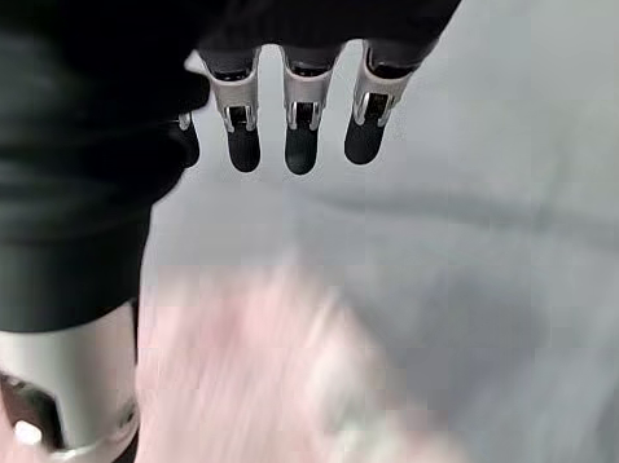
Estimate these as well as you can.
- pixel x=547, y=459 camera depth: 40.7cm
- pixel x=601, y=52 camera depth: 42.3cm
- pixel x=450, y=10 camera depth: 9.5cm
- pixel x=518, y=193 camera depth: 36.4cm
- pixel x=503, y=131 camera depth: 35.1cm
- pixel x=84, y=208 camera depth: 5.4cm
